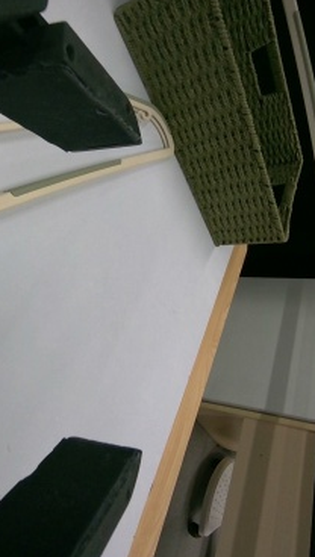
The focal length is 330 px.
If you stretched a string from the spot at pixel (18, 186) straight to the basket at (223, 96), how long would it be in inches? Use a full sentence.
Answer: The distance separating the spot at pixel (18, 186) and the basket at (223, 96) is roughly 10.9 inches.
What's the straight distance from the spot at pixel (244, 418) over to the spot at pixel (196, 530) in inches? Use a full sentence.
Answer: Taking depth into account, the spot at pixel (244, 418) and the spot at pixel (196, 530) are 25.6 inches apart.
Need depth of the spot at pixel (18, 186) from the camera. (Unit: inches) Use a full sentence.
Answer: From the look of it, the spot at pixel (18, 186) is 10.6 inches from the camera.
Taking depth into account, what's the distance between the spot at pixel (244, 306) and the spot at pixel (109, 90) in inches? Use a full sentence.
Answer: A straight line from the spot at pixel (244, 306) to the spot at pixel (109, 90) would be 71.4 inches long.
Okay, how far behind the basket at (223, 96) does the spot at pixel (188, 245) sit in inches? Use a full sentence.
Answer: The spot at pixel (188, 245) is more remote from the camera than the basket at (223, 96) by 4.3 inches.
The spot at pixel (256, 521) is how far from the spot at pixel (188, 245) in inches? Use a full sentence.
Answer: Measured in 3D, the distance from the spot at pixel (188, 245) to the spot at pixel (256, 521) is 46.6 inches.
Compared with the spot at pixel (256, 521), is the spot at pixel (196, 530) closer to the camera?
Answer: No
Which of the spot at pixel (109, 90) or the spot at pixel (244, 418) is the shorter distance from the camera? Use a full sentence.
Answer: Of the spot at pixel (109, 90) and the spot at pixel (244, 418), the one in front from the camera's view is the spot at pixel (109, 90).
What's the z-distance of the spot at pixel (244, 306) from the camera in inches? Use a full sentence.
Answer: The z-distance from the camera to the spot at pixel (244, 306) is 71.3 inches.
